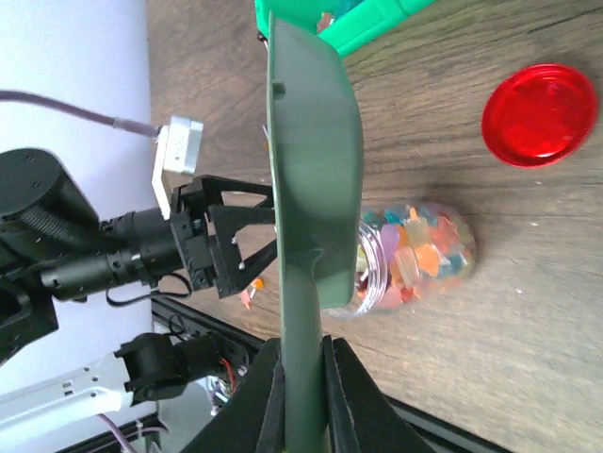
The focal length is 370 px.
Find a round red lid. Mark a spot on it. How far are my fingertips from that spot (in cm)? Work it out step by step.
Where the fingertips would meet: at (305, 359), depth ≈ 9.5 cm
Round red lid: at (539, 117), depth ≈ 24.2 cm
Forward = object depth − fingertip depth = 24.2 − 9.5 = 14.7 cm
Right of the fingertips ≈ 15.8 cm
Down from the fingertips ≈ -10.7 cm
Distance = √(forward² + right² + down²) = √(14.7² + 15.8² + (-10.7)²) = 24.1 cm
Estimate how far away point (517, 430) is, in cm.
26.7
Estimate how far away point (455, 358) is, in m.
0.299
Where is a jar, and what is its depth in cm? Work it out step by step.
Pixel: (417, 245)
Edge pixels: (394, 206), (403, 303)
Apparent span = √((403 − 394)² + (303 − 206)²) = 97 px
Real span ≈ 6.8 cm
Depth = focal length × real span ÷ apparent span = 370 × 6.8 ÷ 97 = 25.9 cm
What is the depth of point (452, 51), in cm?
28.3
